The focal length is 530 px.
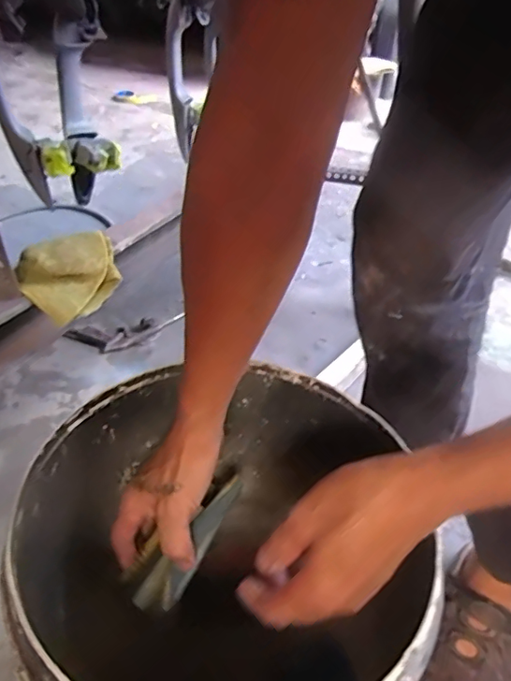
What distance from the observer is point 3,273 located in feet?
1.89

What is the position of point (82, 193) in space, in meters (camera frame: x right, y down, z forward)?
(-0.246, -0.210, 0.758)

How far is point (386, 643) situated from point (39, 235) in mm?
1499

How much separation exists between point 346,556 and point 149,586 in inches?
8.29

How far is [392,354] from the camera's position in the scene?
627mm

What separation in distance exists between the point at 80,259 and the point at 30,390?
0.46 metres

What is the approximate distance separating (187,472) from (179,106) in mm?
656

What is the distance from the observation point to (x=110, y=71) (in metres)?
2.19

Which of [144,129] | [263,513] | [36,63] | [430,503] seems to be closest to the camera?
[430,503]

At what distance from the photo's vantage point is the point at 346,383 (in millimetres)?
1003

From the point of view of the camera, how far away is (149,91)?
2.20 metres

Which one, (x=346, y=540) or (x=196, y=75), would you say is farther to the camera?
(x=196, y=75)

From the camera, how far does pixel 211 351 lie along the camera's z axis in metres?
0.40

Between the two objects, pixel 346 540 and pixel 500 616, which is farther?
pixel 500 616

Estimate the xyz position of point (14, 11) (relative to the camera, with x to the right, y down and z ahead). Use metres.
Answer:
(-0.249, -0.340, 0.550)

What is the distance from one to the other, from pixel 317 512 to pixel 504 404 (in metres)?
0.89

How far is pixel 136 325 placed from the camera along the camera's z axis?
3.773 feet

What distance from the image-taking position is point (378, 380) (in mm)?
645

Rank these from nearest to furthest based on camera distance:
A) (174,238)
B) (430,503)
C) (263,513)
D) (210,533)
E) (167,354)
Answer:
1. (430,503)
2. (210,533)
3. (263,513)
4. (174,238)
5. (167,354)

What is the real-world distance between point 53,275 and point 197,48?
478 millimetres

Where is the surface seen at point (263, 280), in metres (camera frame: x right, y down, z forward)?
(0.006, -0.042, 0.367)

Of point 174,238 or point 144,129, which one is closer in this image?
point 174,238

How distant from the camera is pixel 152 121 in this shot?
2.01 metres
